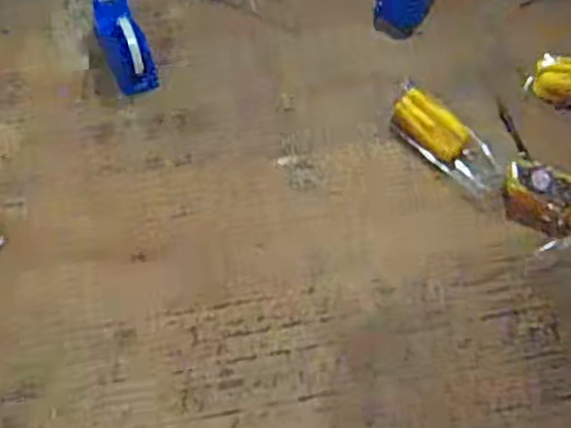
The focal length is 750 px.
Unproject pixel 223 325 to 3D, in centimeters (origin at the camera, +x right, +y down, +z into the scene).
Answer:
(-8.3, 14.5, 101.2)

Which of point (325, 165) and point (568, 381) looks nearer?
point (568, 381)

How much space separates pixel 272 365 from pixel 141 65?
494 millimetres

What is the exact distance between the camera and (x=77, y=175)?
3.706 ft

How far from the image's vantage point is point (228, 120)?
116.6cm

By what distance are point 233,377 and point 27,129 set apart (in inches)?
19.97

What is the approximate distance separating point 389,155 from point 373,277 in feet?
0.689

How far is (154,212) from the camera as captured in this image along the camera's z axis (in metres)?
1.116

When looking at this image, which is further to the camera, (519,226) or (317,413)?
(519,226)

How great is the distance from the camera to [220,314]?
3.355 feet

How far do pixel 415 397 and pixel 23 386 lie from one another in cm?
49.2

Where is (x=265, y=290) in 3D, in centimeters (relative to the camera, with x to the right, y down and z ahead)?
(-2.7, 10.2, 103.7)

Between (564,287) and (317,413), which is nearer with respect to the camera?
(317,413)

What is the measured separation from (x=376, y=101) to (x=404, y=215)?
0.226 meters

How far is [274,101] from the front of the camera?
1.162m

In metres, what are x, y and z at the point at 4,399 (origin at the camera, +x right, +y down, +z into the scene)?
(-0.348, 0.228, 0.948)

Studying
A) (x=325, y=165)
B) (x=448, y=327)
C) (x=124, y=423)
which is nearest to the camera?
(x=124, y=423)

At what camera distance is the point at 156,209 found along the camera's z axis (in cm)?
111.8

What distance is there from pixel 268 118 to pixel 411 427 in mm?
485

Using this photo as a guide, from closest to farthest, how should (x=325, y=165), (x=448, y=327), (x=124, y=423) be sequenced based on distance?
(x=124, y=423)
(x=448, y=327)
(x=325, y=165)

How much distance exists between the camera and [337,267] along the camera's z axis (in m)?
1.050

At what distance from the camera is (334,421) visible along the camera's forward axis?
3.063ft

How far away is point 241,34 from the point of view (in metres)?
1.223
